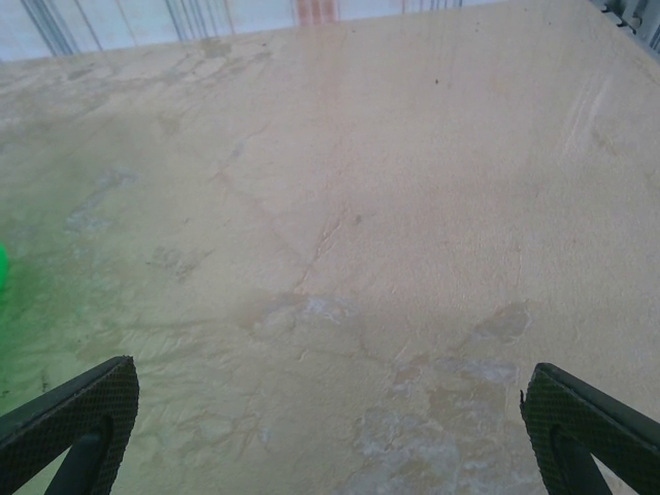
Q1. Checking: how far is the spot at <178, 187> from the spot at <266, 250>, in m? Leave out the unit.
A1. 0.081

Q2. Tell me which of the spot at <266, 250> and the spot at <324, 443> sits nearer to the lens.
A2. spot at <324, 443>

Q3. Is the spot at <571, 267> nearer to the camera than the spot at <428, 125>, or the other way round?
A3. spot at <571, 267>

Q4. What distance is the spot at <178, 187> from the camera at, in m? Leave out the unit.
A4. 0.248

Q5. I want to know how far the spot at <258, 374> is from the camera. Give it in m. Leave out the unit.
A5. 0.167

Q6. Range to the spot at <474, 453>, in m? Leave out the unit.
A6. 0.141

